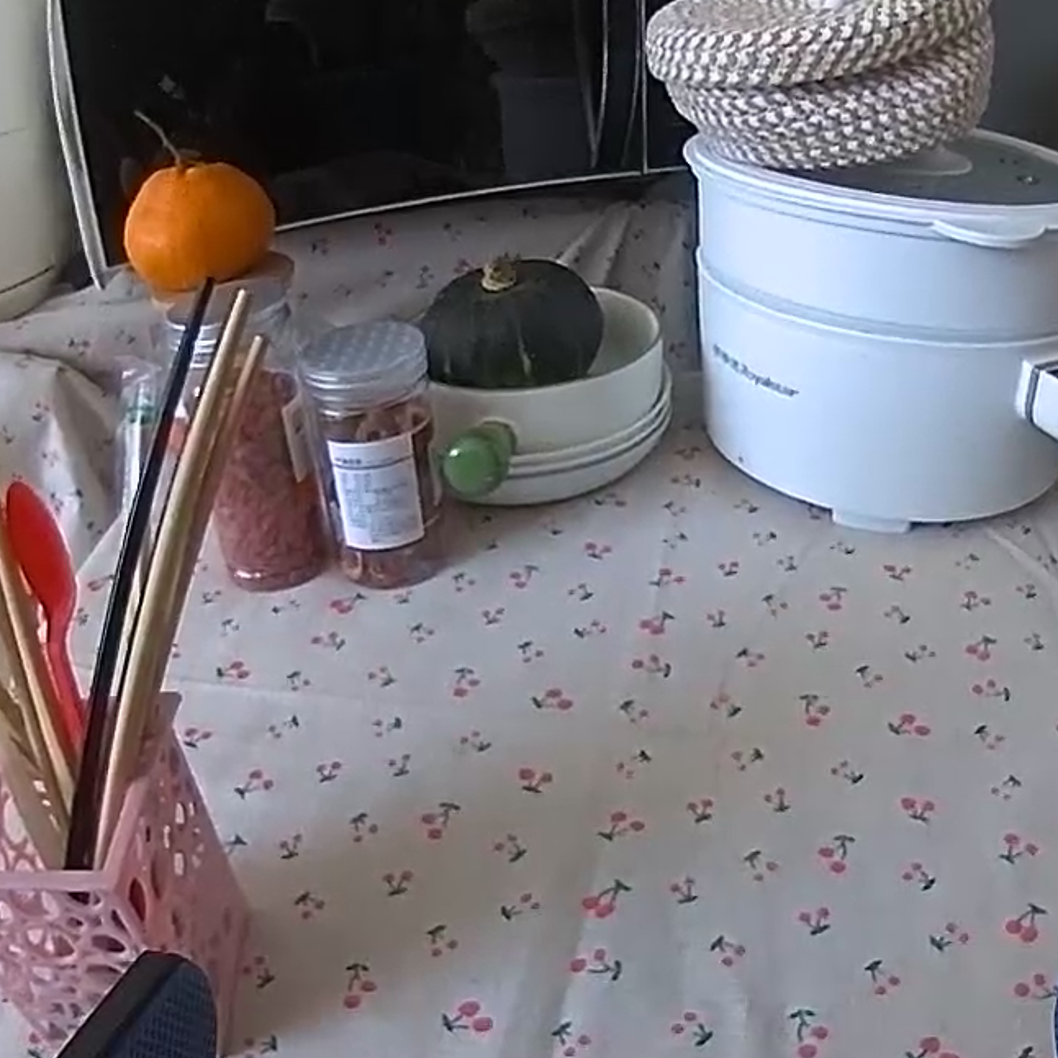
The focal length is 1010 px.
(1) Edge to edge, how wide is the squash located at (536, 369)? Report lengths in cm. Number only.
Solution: 9.9
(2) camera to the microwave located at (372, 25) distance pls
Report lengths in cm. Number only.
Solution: 51.4
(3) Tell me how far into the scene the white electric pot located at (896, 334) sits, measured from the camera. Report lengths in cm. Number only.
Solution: 43.3
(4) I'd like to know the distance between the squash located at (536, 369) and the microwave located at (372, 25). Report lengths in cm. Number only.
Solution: 26.7
